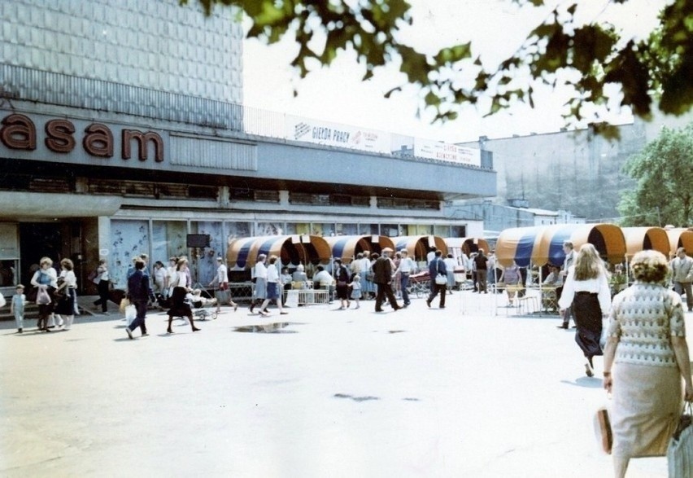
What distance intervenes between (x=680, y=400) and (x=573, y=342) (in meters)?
7.76

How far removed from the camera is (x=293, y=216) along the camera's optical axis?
3391cm

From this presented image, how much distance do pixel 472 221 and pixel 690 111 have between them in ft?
142

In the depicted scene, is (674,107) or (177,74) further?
(177,74)

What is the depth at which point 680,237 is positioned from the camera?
3177 cm

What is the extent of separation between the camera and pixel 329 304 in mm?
23875

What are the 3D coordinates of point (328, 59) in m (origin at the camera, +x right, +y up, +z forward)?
(-0.09, 0.84, 3.35)

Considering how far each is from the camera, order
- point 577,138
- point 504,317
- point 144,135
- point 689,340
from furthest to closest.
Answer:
point 144,135, point 504,317, point 689,340, point 577,138

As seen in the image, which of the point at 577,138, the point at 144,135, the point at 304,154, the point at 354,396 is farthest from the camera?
the point at 304,154

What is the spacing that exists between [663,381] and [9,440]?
18.7 ft

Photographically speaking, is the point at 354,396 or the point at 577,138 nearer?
the point at 577,138

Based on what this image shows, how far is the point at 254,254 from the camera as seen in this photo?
27.2 m

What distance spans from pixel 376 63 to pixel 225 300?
72.7ft

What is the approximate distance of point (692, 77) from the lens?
3.43m

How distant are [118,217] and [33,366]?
16.1m

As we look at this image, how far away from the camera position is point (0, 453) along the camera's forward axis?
6309mm

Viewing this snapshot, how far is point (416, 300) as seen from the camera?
25.2 metres

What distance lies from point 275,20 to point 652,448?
3802 mm

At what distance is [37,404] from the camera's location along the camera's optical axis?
8305 millimetres

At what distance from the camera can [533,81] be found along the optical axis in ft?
13.1

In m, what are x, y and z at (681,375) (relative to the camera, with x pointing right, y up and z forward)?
(2.34, -0.96, 4.99)

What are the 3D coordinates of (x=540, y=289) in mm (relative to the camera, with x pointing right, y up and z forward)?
(5003, -1300, 18391)
